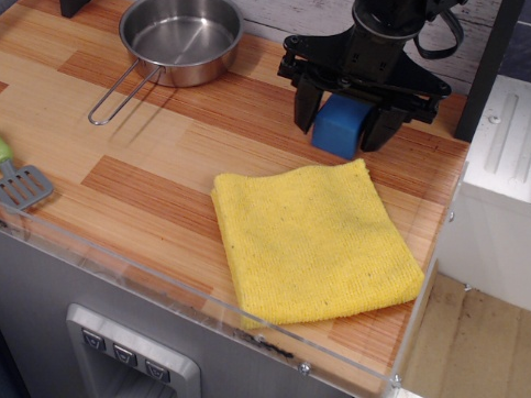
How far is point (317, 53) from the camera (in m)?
0.411
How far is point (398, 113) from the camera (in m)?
0.411
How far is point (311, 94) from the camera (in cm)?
42.4
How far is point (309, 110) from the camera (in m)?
0.437
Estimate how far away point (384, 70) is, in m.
0.392
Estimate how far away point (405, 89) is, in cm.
40.1
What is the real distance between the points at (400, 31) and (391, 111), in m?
0.065
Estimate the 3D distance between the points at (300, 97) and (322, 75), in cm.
2.0
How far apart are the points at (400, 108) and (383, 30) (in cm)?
6.7
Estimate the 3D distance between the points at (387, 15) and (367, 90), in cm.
7.1
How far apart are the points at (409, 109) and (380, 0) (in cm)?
8.3
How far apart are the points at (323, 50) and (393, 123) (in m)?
0.064
